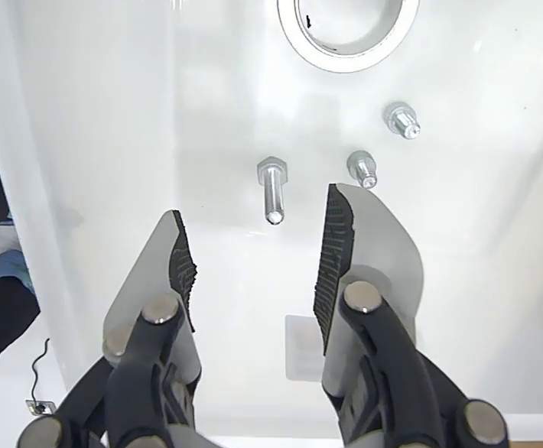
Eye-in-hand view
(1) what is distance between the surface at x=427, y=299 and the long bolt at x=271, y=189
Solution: Somewhere around 13 centimetres.
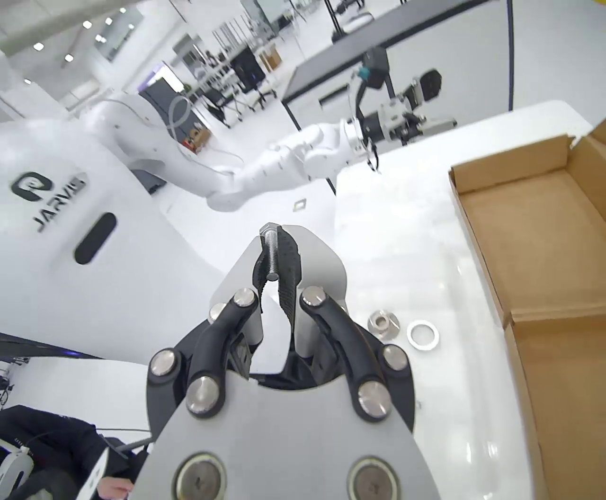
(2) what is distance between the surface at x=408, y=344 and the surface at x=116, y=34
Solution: Somewhere around 658 centimetres.
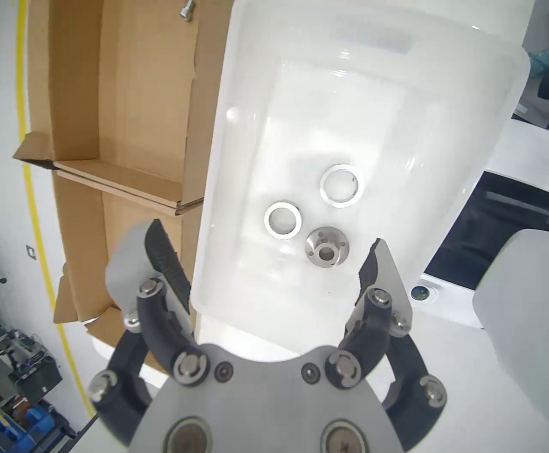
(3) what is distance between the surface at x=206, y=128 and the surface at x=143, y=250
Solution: Somewhere around 19 centimetres.
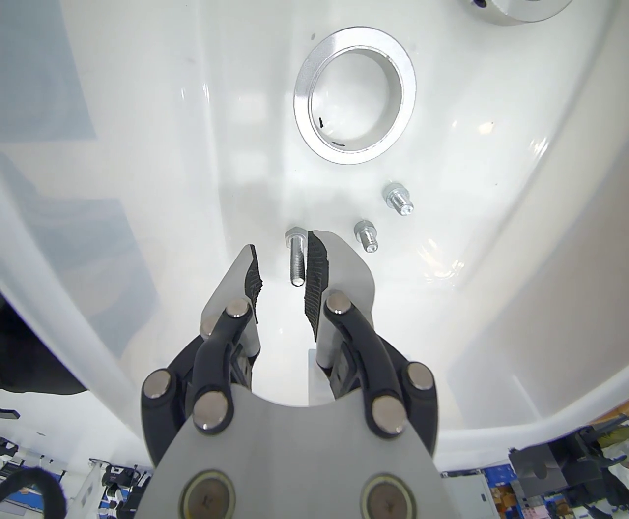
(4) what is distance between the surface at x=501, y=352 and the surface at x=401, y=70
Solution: Somewhere around 23 centimetres.
